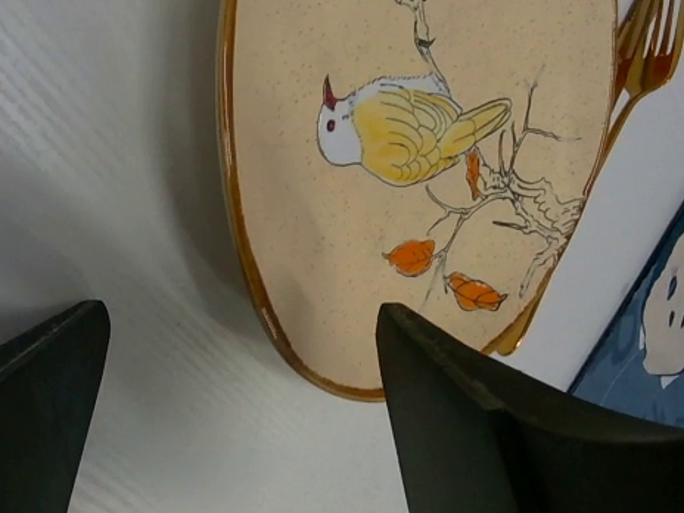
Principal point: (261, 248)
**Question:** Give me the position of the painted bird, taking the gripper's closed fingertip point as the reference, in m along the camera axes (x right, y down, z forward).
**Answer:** (0.053, -0.058, 0.047)

